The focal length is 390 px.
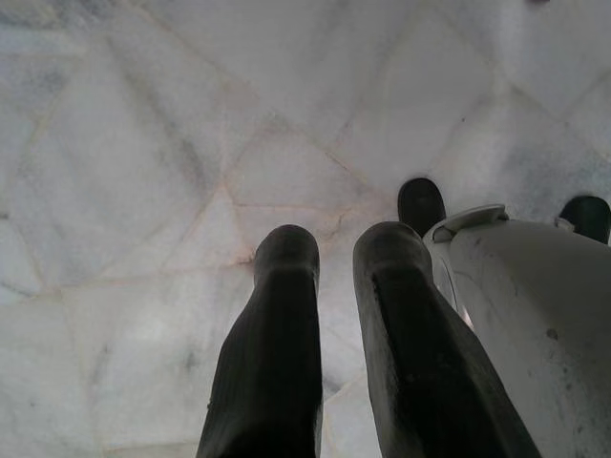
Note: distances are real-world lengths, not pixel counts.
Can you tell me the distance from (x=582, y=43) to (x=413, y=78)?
23.1cm

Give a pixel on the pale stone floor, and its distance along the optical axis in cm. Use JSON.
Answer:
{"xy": [142, 142], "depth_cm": 60.4}

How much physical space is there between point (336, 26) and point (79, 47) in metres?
0.40

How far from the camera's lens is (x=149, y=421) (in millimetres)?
665

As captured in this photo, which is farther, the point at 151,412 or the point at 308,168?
the point at 151,412

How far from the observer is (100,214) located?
0.63 metres

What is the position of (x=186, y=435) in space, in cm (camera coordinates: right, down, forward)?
(-20.7, 35.7, 66.3)

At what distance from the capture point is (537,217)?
56.2 cm

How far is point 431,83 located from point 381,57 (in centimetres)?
8.1

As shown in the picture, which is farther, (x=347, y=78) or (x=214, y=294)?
(x=214, y=294)

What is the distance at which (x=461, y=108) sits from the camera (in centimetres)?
55.1

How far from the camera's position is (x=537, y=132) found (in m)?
0.55

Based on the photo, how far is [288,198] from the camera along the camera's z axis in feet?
1.95

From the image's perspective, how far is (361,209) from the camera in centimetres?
58.5

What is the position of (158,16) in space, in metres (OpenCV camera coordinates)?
(-0.225, -0.322, 0.582)

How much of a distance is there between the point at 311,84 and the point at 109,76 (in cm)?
32.1

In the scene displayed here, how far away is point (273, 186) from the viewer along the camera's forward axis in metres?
0.59
